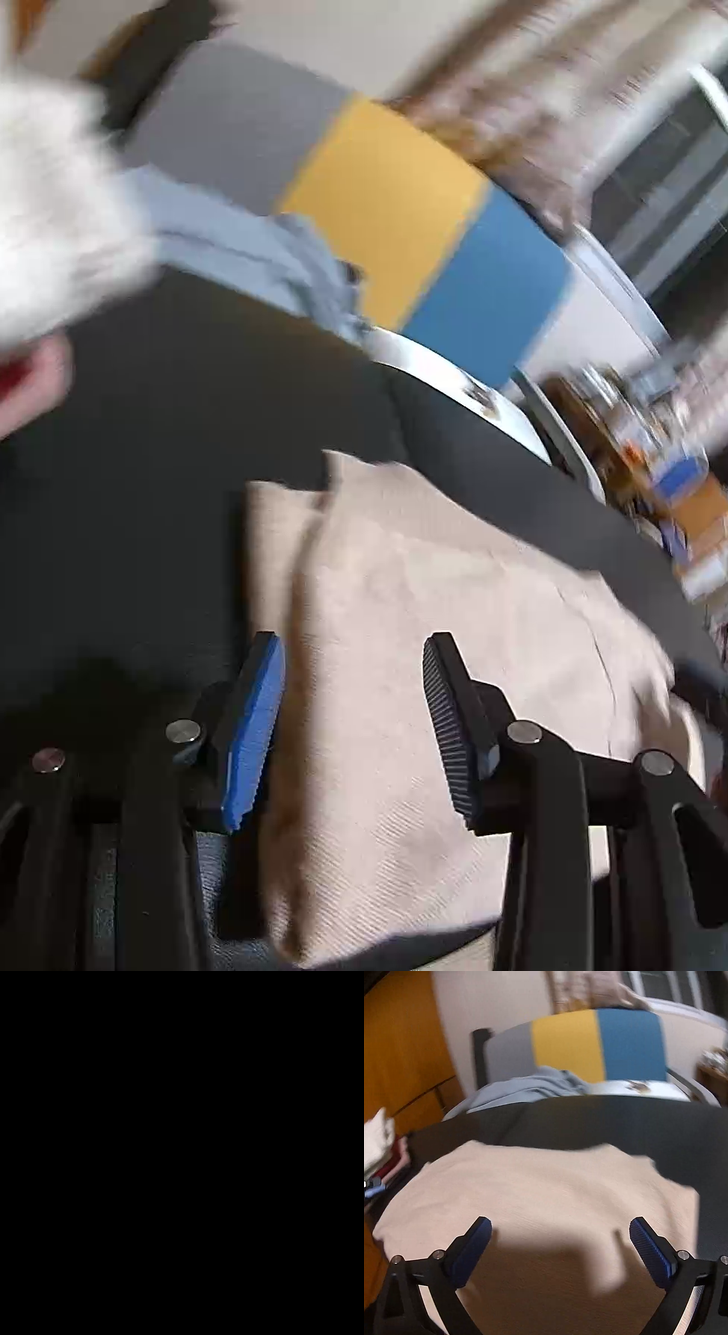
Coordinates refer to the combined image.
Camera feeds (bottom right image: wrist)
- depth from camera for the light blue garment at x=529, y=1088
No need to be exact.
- ~77 cm
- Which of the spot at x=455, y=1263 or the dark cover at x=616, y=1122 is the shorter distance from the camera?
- the spot at x=455, y=1263
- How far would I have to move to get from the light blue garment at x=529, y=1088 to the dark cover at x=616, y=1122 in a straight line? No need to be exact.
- ~56 cm
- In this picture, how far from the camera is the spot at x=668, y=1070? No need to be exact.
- ~69 cm
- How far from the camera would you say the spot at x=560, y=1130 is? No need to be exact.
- ~33 cm
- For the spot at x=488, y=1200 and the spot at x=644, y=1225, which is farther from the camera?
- the spot at x=488, y=1200
